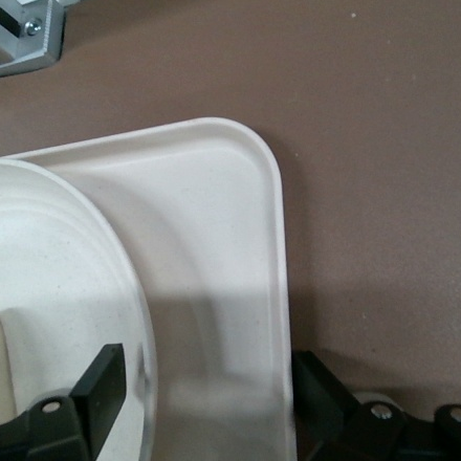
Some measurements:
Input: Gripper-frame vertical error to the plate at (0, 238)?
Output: 1.6 in up.
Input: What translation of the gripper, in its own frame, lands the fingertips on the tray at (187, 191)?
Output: 0.4 in left; 2.6 in up; 0.9 in forward.
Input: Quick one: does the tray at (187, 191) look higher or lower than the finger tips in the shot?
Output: Higher.
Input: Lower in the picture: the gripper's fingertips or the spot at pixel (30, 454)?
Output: The spot at pixel (30, 454).
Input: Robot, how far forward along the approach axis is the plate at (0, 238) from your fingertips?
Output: 1.7 in.
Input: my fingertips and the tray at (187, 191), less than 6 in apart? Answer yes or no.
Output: Yes.
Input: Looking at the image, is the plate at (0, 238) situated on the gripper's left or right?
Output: Left.
